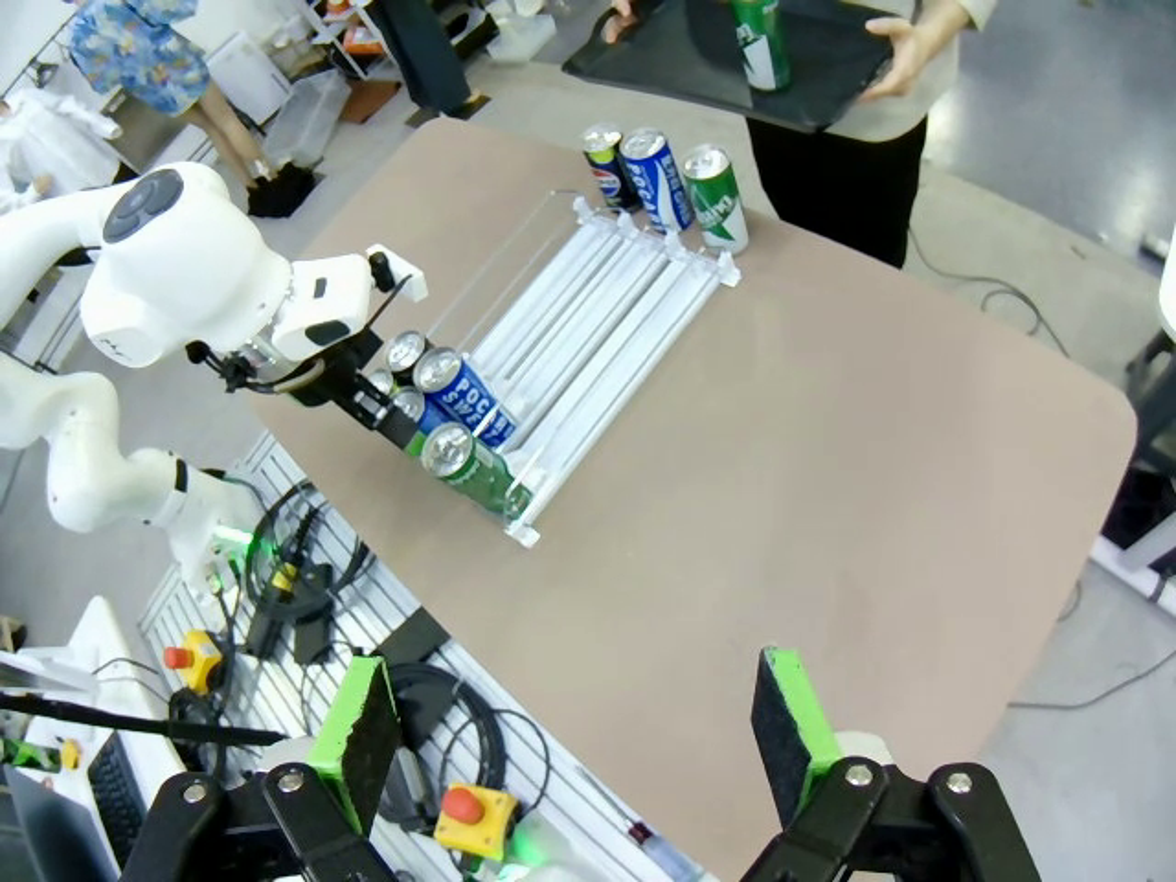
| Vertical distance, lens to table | 600 mm |
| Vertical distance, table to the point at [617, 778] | 0 mm |
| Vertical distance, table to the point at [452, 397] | 127 mm |
